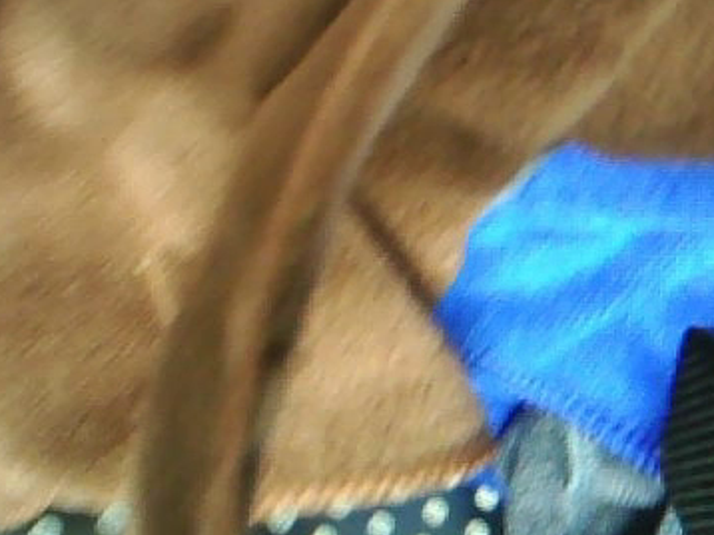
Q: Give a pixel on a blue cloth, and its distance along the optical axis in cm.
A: column 693, row 268, 17.0 centimeters
